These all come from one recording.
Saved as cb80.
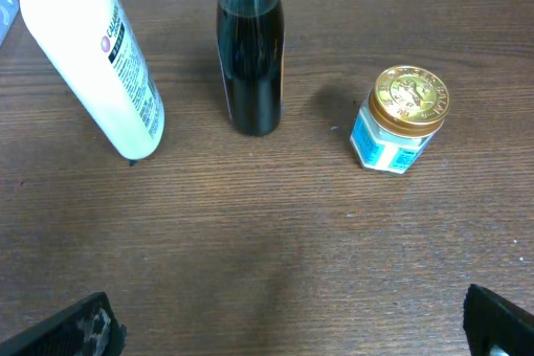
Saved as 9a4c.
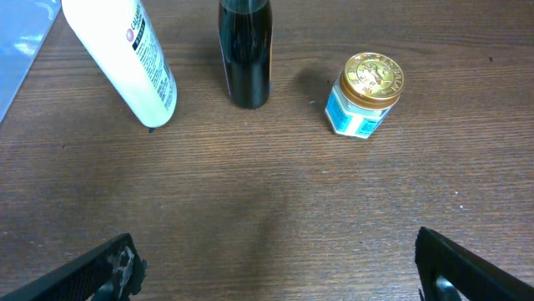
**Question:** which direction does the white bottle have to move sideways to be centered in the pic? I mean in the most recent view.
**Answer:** right

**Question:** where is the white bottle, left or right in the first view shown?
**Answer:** left

